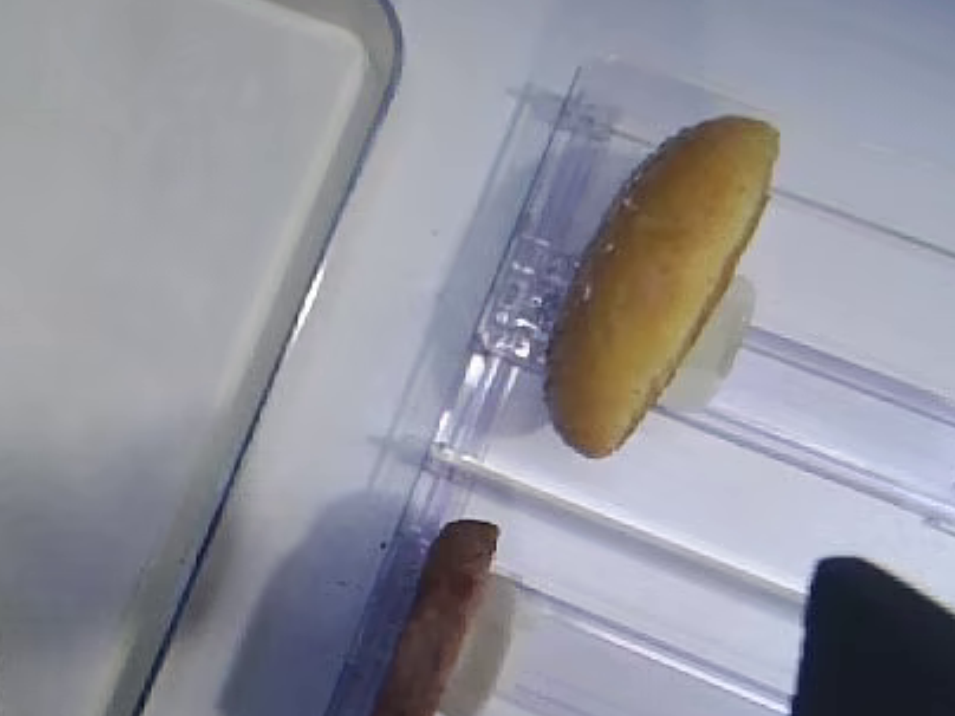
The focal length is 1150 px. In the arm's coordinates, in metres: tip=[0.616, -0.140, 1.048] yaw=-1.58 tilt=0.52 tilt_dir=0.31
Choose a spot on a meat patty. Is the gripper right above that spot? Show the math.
Meat patty: at (403, 695)
Going straight down, the gripper lands at: (532, 537)
Gap right in the picture ≈ -0.024 m
Gap up in the picture ≈ -0.033 m
Picture right, in the arm's axes = (cos(yaw), sin(yaw)) = (cos(-1.58), sin(-1.58)) = (-0.009, -1.000)
Picture up, in the arm's axes = (-sin(yaw), cos(yaw)) = (1.000, -0.009)
Move = gap right · picture right + gap up · picture up = -0.024 · (-0.009, -1.000) + (-0.033) · (1.000, -0.009) = (-0.033, 0.024) m
New position = tip + move = (0.616, -0.140) + (-0.033, 0.024) = (0.583, -0.116) m
Length of the move = √((-0.033)² + 0.024²) = 0.041 m
Lined up (within 0.02 m)? 0.041 ≥ 0.02, so no
